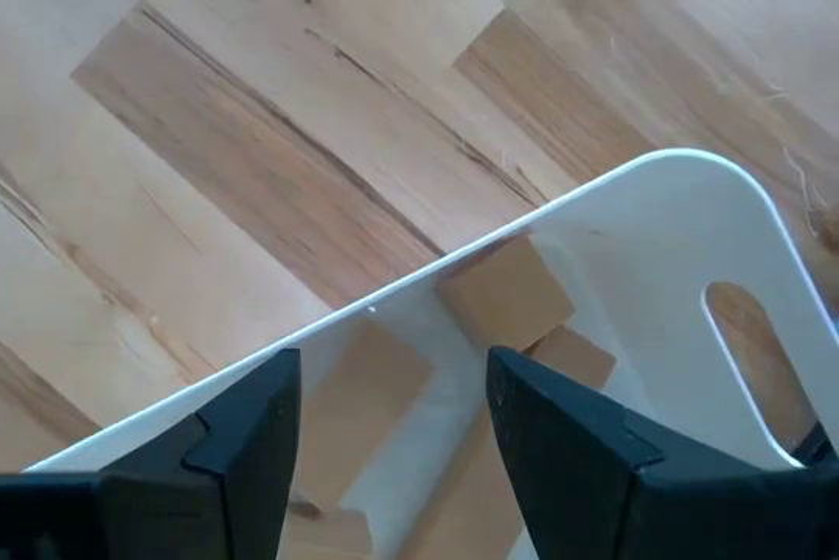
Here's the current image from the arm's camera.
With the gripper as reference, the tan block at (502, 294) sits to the right.
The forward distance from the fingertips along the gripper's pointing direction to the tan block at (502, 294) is 6 cm.
